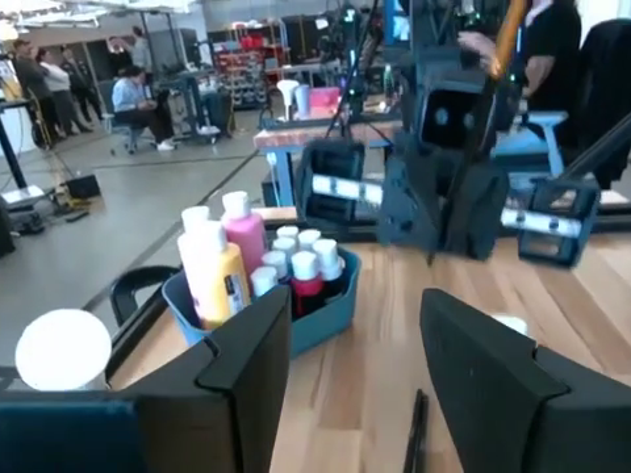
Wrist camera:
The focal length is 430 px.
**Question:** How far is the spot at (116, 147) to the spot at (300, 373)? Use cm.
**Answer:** Roughly 560.5 cm

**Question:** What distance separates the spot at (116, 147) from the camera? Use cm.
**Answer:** Roughly 531.7 cm

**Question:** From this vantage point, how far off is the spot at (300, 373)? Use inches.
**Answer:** Roughly 17.4 in

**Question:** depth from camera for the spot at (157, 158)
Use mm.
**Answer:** Roughly 5214 mm

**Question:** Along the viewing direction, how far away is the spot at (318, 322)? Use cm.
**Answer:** Roughly 45.8 cm

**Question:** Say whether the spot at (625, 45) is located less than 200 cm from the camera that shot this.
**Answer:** Yes

